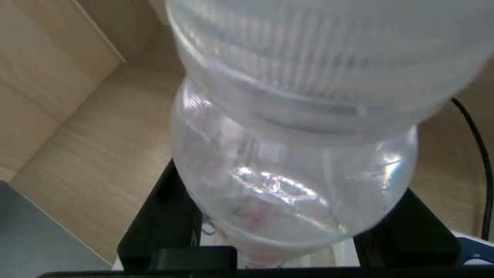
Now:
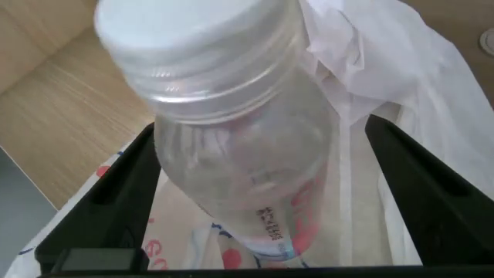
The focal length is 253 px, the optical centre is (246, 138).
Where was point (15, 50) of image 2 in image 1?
[36, 124]
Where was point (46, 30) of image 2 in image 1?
[58, 103]
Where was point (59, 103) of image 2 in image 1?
[79, 165]
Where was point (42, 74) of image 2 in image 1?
[58, 140]
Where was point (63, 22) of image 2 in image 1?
[71, 94]
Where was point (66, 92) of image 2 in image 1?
[83, 154]
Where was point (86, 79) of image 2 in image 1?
[97, 142]
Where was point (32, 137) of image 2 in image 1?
[62, 196]
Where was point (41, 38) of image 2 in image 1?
[54, 111]
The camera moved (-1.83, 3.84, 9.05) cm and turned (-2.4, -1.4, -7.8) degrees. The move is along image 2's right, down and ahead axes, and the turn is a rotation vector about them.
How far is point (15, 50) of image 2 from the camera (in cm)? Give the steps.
In image 1: (36, 124)
Lens distortion: small
Corrected for the turn = (36, 124) rotated by (2.4, 1.4, 7.8) degrees = (50, 86)
Shift in y = 86 − 50 = 36 px
Pixels from centre = 86 − 138 = -52 px
Depth = (focal length × move down − pixels from centre × move ahead) / shift = (253 × 3.84 − (-52) × 9.05) / 36 = (971.52 − (-470.6)) / 36 = 1442.12 / 36 = 40.1 cm
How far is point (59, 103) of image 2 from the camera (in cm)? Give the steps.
In image 1: (79, 165)
Lens distortion: small
Corrected for the turn = (79, 165) rotated by (2.4, 1.4, 7.8) degrees = (87, 132)
Shift in y = 132 − 103 = 29 px
Pixels from centre = 132 − 138 = -6 px
Depth = (focal length × move down − pixels from centre × move ahead) / shift = (253 × 3.84 − (-6) × 9.05) / 29 = (971.52 − (-54.3)) / 29 = 1025.82 / 29 = 35.4 cm
